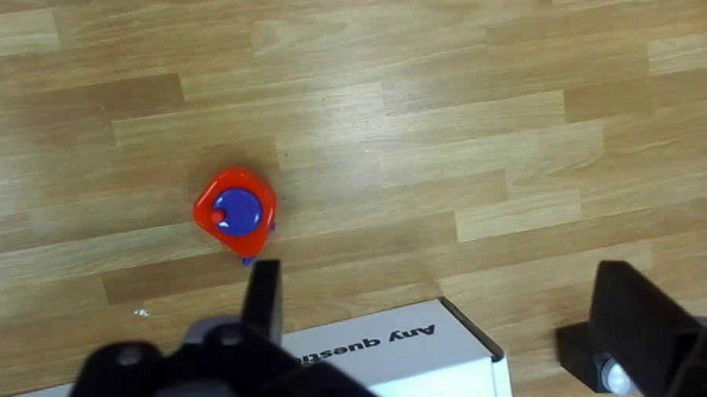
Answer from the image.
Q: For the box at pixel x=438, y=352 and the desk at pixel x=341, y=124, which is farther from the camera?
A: The desk
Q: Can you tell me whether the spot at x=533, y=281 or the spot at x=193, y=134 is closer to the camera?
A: The spot at x=193, y=134
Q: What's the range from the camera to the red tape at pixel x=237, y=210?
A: Roughly 15.5 in
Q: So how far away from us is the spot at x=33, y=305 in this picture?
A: Roughly 16.3 in
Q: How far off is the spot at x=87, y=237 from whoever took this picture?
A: Roughly 16.2 in
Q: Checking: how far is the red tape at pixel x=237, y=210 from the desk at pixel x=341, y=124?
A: Roughly 4.0 in
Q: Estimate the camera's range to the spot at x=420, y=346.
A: Roughly 15.2 in
